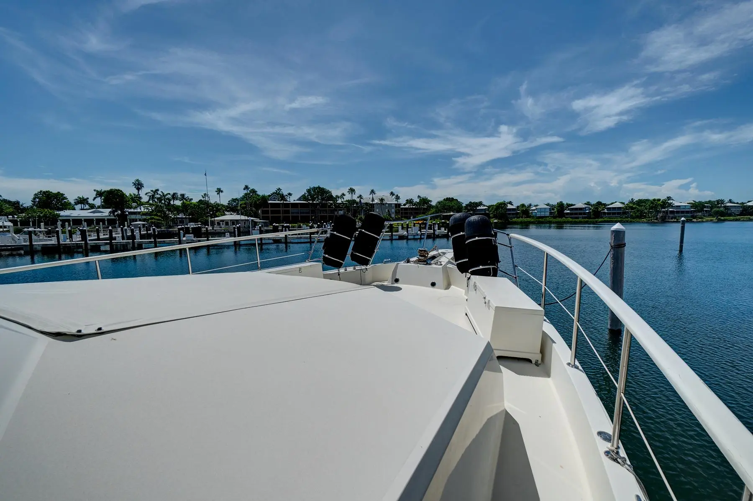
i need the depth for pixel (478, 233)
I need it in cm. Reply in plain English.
Somewhere near 467 cm.
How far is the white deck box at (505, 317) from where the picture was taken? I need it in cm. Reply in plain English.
The white deck box at (505, 317) sits about 316 cm away.
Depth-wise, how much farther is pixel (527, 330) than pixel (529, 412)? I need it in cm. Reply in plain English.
Just about 44 cm.
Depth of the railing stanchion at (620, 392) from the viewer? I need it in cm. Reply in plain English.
Roughly 195 cm.
